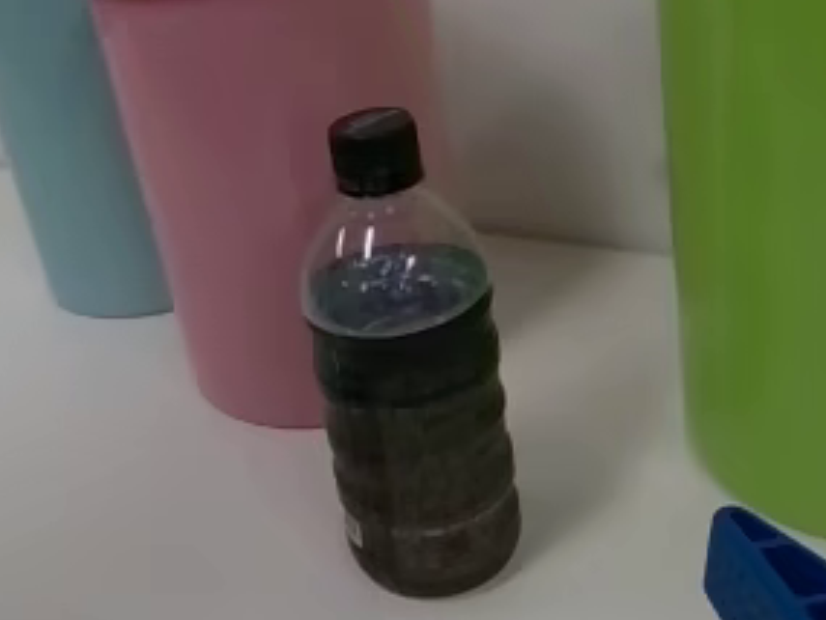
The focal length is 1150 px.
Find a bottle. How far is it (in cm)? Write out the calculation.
Position in the image: (421, 386)
Endpoints: (313, 367), (497, 340)
Span in the image = sqrt((497 - 313)**2 + (367 - 340)**2) = 186 px
Physical span ~ 6.6 cm
Depth = focal length * physical span / span in the image = 1150 * 6.6 / 186 = 40.8 cm
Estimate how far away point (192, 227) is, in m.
0.515
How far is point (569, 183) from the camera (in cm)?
65.5
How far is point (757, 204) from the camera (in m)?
0.376
